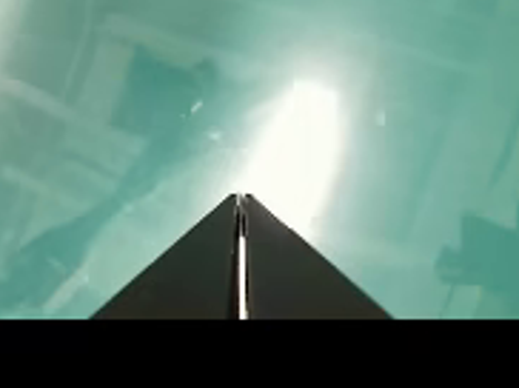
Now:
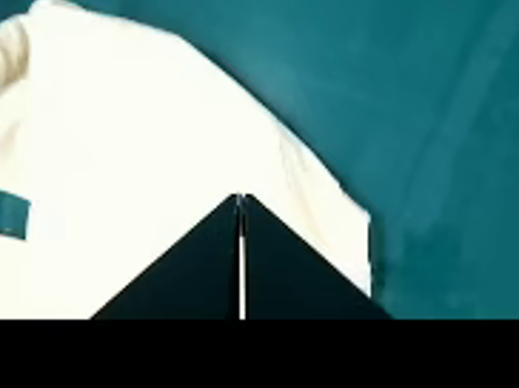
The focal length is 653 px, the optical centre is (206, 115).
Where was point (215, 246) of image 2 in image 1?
on the gripper
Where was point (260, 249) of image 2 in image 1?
on the gripper
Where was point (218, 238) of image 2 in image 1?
on the gripper
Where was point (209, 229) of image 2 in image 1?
on the gripper
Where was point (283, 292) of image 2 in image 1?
on the gripper
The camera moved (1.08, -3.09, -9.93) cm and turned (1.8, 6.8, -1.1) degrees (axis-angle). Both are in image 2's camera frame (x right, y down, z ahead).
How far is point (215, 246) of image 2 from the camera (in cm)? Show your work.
Match in image 1: it moves with the camera, so can't triangulate
Depth: about 13.3 cm
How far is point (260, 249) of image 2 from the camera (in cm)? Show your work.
Match in image 1: it moves with the camera, so can't triangulate
Depth: about 13.2 cm
